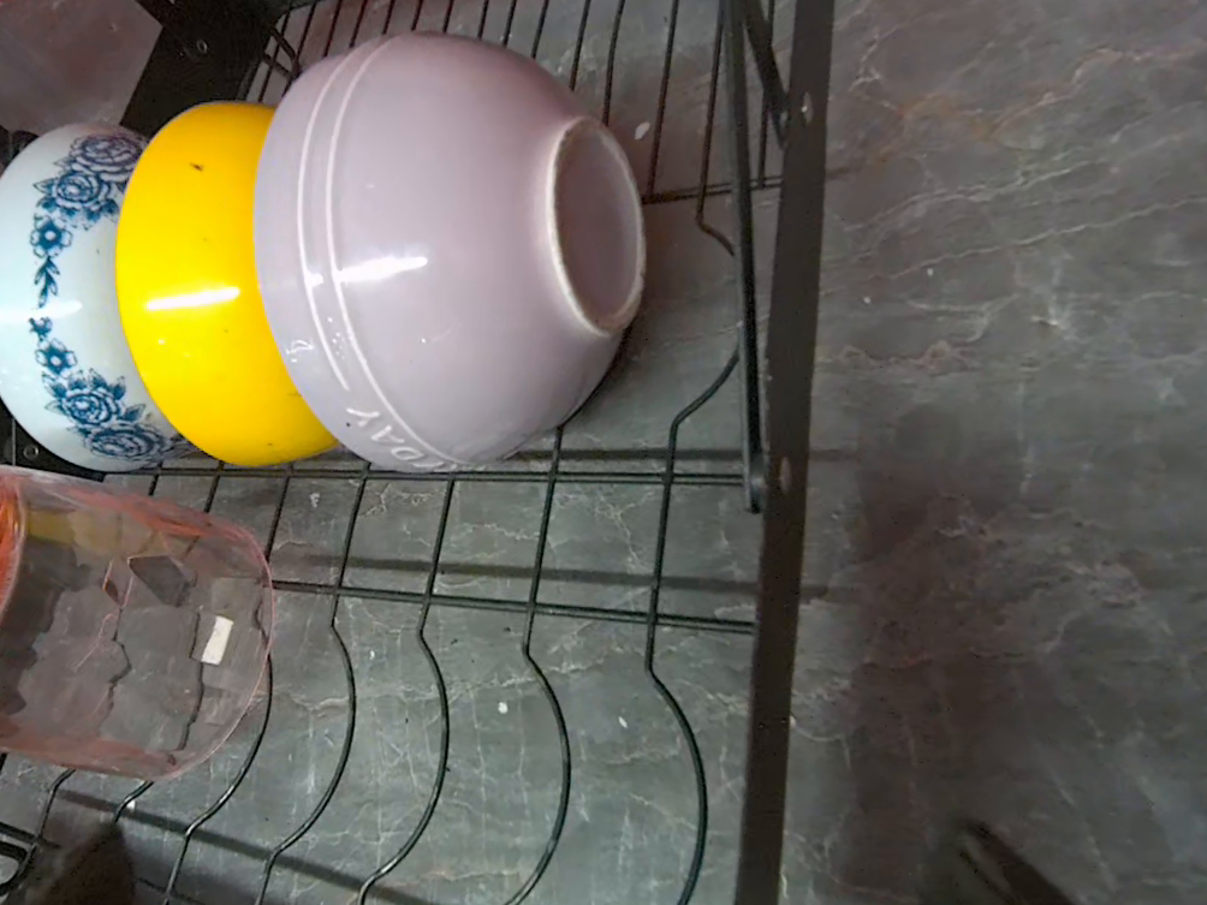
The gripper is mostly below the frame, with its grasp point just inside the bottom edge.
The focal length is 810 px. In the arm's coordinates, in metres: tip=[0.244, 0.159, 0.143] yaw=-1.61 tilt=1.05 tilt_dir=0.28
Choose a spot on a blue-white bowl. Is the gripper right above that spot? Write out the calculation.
Blue-white bowl: at (52, 299)
Spot straight below the gripper: (768, 883)
Error right in the image ≈ -0.166 m
Error up in the image ≈ 0.146 m
Image right, in the arm's axes = (cos(yaw), sin(yaw)) = (cos(-1.61), sin(-1.61)) = (-0.039, -0.999)
Image up, in the arm's axes = (-sin(yaw), cos(yaw)) = (0.999, -0.039)
Move = error right × image right + error up × image up = -0.166 × (-0.039, -0.999) + 0.146 × (0.999, -0.039) = (0.152, 0.160) m
Goal = tip + move = (0.244, 0.159) + (0.152, 0.160) = (0.396, 0.319) m
Distance to move = √(0.152² + 0.160²) = 0.221 m
Lined up (within 0.02 m)? 0.221 ≥ 0.02, so no
